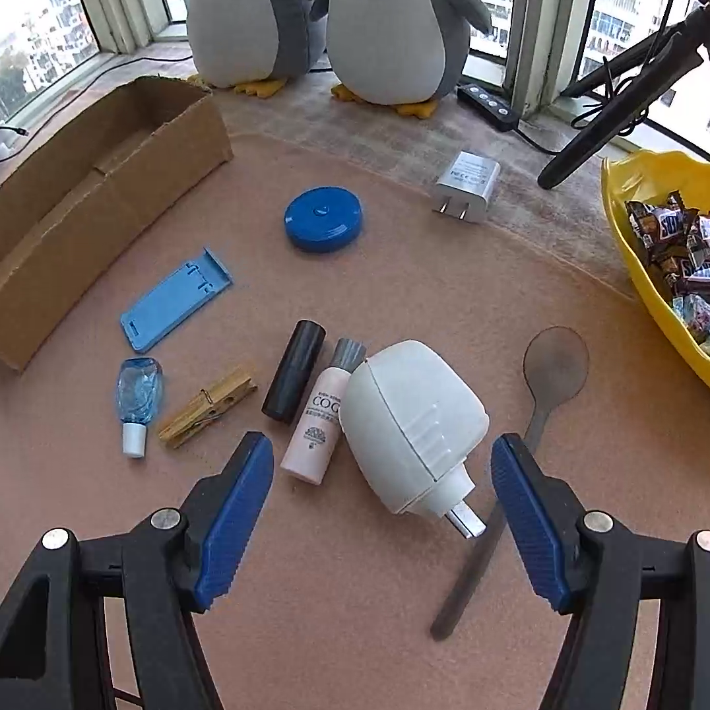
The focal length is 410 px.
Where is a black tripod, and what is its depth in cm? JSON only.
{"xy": [674, 66], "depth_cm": 16.3}
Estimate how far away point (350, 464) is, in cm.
18.6
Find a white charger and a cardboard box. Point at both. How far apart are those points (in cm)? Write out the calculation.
White charger: pixel (464, 189), depth ≈ 23.9 cm
Cardboard box: pixel (65, 215), depth ≈ 19.5 cm
Offset in the image plane ≈ 25.4 cm
Depth offset = 23.9 − 19.5 = 4.4 cm
Straight-line distance = √(offset in the image plane² + depth offset²) = √(25.4² + 4.4²) = 25.8 cm
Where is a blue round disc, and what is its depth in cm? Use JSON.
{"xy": [321, 221], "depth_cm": 24.2}
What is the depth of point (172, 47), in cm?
49.2
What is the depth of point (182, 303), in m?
0.229
